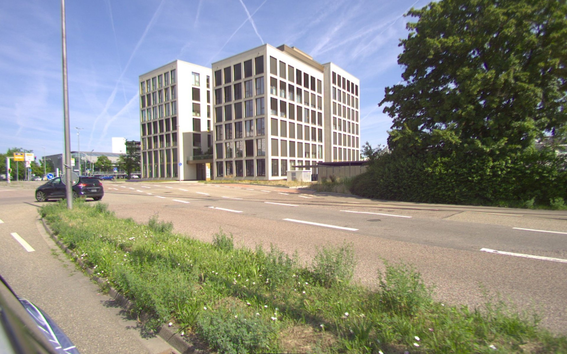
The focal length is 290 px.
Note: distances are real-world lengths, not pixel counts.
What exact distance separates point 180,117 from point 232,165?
20.5 m

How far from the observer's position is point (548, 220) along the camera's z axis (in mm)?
9643

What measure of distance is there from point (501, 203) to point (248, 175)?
142 ft

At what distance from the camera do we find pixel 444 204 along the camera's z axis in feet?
47.7

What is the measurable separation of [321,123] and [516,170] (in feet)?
174

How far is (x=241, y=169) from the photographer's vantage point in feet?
181

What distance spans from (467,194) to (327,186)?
11606mm

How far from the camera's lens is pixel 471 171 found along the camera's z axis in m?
15.0

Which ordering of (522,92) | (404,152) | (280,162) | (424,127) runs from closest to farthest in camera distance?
(522,92)
(404,152)
(424,127)
(280,162)

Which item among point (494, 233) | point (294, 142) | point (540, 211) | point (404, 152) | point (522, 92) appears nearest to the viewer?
point (494, 233)

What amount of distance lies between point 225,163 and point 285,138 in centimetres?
1279

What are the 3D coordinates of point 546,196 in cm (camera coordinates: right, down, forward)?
(1209, 89, 1332)

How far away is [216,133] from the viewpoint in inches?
2325

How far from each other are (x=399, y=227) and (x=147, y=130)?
7703cm

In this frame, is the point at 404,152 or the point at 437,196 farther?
the point at 404,152

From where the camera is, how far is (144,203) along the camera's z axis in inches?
683

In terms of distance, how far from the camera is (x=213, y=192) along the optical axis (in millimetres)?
26456

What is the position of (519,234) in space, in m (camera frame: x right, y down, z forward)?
(5.74, 1.37, 7.02)

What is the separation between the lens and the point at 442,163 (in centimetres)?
1595

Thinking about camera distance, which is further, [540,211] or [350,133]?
[350,133]

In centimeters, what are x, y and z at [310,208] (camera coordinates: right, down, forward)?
(148, 146, 1381)

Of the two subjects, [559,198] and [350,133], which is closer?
[559,198]

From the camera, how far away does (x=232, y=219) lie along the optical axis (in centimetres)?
994
